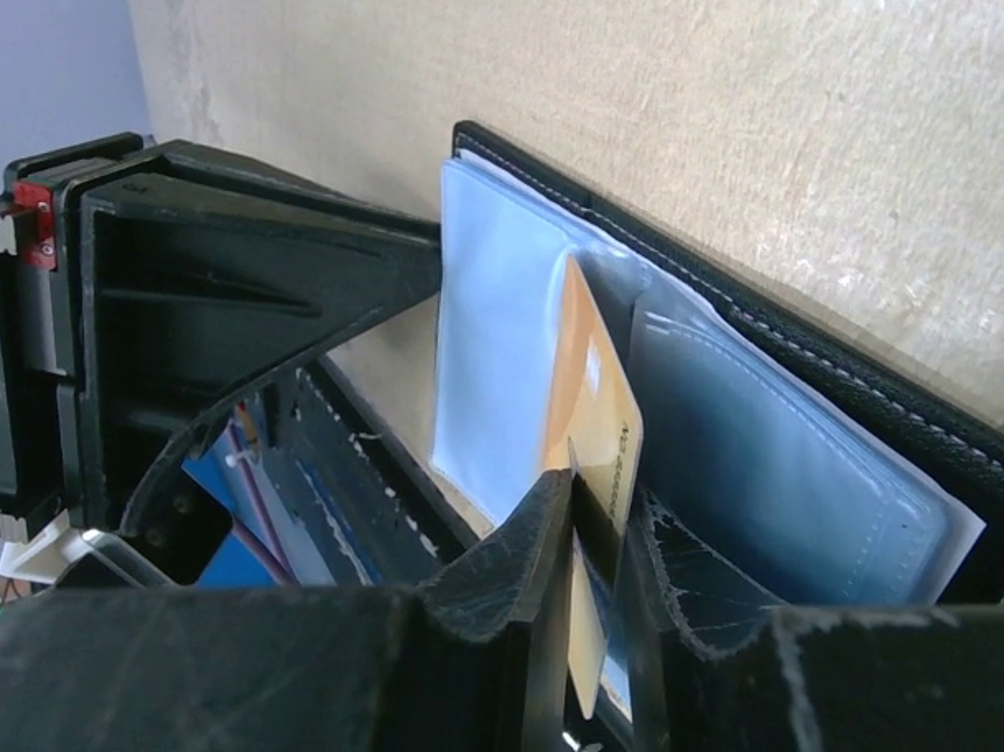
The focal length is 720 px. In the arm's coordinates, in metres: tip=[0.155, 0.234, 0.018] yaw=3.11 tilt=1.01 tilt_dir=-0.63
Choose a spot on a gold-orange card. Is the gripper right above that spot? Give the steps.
Gold-orange card: at (603, 415)
Spot straight below the gripper: (638, 479)
Offset right in the image: about 0.014 m (as if seen from straight overhead; perspective puts the point's pixel left of the landing spot)
Offset up in the image: about 0.024 m
Image right, in the arm's axes = (cos(yaw), sin(yaw)) = (cos(3.11), sin(3.11)) = (-1.000, 0.032)
Image up, in the arm's axes = (-sin(yaw), cos(yaw)) = (-0.032, -1.000)
Move = offset right * image right + offset up * image up = 0.014 * (-1.000, 0.032) + 0.024 * (-0.032, -1.000) = (-0.015, -0.024) m
New position = tip + move = (0.155, 0.234) + (-0.015, -0.024) = (0.140, 0.210) m
Length of the move = sqrt((-0.015)^2 + (-0.024)^2) = 0.028 m
Lined up (within 0.02 m)? 0.028 >= 0.02, so no
